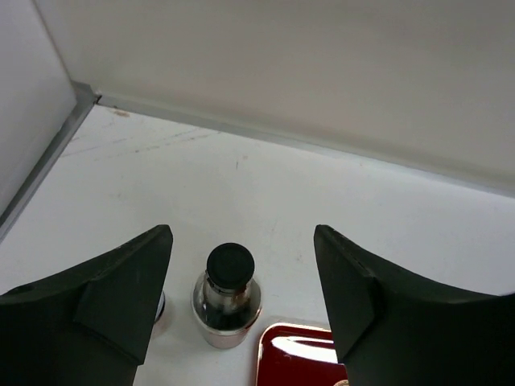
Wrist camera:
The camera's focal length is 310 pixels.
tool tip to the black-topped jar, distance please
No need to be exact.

8 centimeters

